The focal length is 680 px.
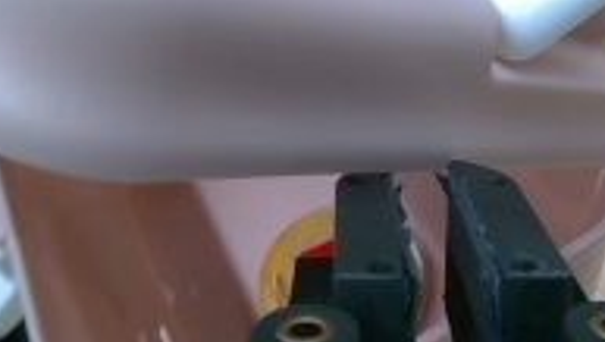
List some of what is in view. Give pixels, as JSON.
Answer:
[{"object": "tin", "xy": [305, 255]}]

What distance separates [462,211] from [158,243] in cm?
25.4

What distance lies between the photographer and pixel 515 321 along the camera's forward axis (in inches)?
2.93

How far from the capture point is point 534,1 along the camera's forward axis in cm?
10.2

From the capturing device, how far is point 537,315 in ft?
0.24

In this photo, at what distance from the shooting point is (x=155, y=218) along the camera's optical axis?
1.108 ft

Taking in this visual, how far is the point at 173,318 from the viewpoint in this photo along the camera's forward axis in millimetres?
305

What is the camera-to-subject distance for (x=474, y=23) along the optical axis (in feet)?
0.32

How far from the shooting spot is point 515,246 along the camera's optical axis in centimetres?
8.0

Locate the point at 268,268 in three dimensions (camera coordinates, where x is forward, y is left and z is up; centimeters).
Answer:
(29.0, 1.4, -4.1)

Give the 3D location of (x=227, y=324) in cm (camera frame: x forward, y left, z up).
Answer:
(30.2, 3.2, -6.7)

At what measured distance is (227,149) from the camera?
87 mm
